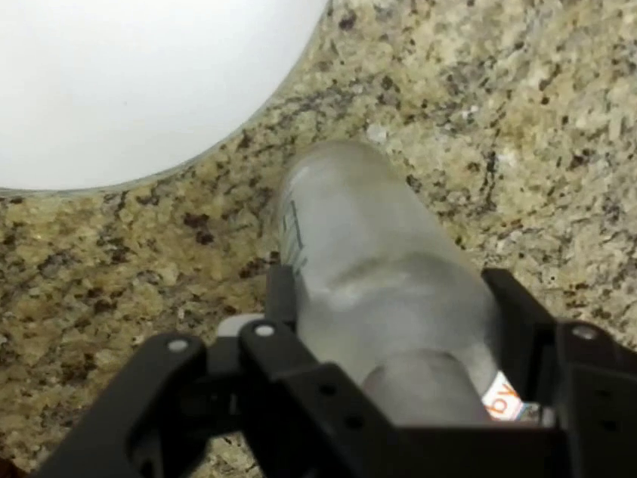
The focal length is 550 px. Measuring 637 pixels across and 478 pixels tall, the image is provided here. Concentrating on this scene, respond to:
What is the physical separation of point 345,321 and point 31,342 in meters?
0.24

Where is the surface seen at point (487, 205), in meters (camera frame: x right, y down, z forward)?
(0.092, -0.019, 0.310)

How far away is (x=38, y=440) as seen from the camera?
330 mm

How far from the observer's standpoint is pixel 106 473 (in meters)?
0.08

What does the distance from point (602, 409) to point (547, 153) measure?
23.4cm

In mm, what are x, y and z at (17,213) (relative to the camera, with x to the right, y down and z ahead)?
(-153, -13, 274)

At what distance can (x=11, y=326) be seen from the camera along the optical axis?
0.977ft

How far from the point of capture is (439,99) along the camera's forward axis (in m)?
0.28

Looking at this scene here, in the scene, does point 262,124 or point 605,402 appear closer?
point 605,402

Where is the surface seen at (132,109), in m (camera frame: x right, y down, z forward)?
(-0.091, -0.063, 0.266)

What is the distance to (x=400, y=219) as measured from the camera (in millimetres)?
158

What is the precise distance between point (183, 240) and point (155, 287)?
0.03m

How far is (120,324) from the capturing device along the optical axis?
12.06 inches

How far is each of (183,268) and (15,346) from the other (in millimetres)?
107

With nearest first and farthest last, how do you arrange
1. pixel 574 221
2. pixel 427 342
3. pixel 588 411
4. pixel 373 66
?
1. pixel 588 411
2. pixel 427 342
3. pixel 373 66
4. pixel 574 221

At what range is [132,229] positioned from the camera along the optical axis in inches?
11.25

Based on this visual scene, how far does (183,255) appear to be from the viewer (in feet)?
0.97

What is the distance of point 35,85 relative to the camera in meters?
0.26

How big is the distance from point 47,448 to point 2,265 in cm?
12.4

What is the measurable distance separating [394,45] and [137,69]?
124 millimetres

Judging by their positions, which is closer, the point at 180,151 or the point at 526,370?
the point at 526,370

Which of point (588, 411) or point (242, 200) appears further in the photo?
point (242, 200)

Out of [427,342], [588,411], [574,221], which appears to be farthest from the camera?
[574,221]
